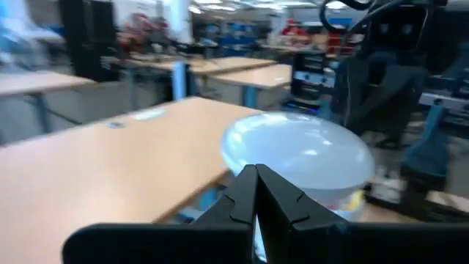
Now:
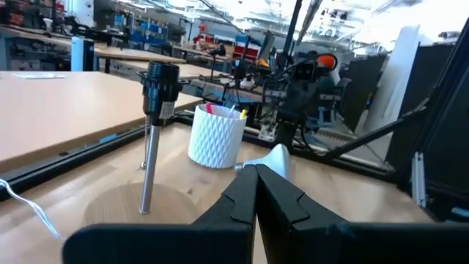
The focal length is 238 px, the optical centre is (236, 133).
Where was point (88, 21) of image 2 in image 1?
[186, 37]
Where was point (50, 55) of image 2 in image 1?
[161, 75]
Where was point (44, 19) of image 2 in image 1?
[155, 46]
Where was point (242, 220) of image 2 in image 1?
on the gripper
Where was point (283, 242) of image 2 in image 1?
on the gripper
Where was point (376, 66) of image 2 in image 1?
out of view
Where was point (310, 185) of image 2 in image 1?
out of view
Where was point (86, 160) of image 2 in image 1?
hidden
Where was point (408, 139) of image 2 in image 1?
out of view
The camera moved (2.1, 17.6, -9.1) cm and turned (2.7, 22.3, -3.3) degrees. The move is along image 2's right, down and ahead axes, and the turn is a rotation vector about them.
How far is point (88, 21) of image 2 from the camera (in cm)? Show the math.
Match in image 1: (186, 37)
Lens distortion: small
Without the rotation = (186, 37) rotated by (-2.7, -22.3, 3.3) degrees = (84, 28)
Disparity in y = 28 − 21 = 7 px, too small to triangulate
Estimated depth ≈ 342.5 cm
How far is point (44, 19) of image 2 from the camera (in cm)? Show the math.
Match in image 1: (155, 46)
Lens distortion: small
Without the rotation = (155, 46) rotated by (-2.7, -22.3, 3.3) degrees = (38, 30)
Disparity in y = 30 − 19 = 11 px
Pixels from centre = 30 − 133 = -103 px
Depth = (focal length × move down − pixels from centre × move ahead) / disparity = (238 × 17.6 − (-103) × (-9.1)) / 11 = (4188.8 − 937.3) / 11 = 3251.5 / 11 = 295.6 cm
